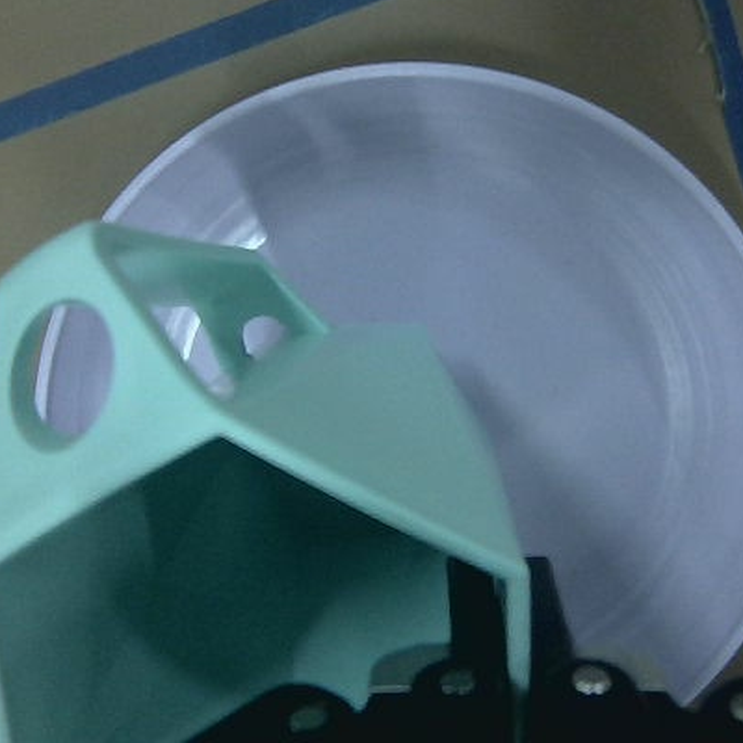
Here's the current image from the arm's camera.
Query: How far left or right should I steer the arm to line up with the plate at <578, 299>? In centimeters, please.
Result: Right by 3 cm.
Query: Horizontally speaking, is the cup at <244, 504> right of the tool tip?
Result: No.
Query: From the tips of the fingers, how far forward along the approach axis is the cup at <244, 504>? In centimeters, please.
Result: 5 cm.
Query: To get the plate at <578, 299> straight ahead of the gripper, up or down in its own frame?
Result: Up.
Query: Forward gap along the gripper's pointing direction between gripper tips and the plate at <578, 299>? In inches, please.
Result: 3 in.
